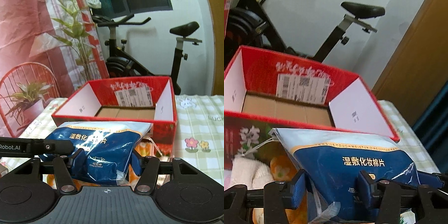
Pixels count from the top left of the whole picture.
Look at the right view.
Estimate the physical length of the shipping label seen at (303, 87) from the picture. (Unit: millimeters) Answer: Estimated 130mm.
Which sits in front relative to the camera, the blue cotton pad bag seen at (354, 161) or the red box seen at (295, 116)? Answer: It's the blue cotton pad bag.
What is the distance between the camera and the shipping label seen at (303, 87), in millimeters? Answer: Estimated at 446mm.
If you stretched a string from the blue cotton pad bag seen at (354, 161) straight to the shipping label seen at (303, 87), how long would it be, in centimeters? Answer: approx 32.6cm
